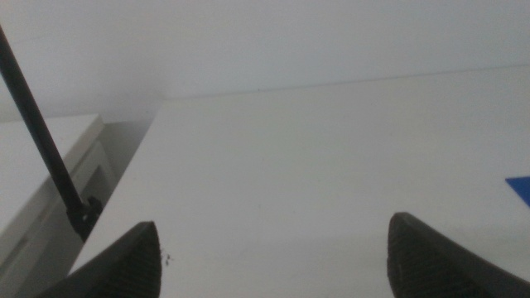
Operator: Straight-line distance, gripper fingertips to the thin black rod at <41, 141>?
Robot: 17 inches
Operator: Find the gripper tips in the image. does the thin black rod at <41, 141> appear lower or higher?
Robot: higher
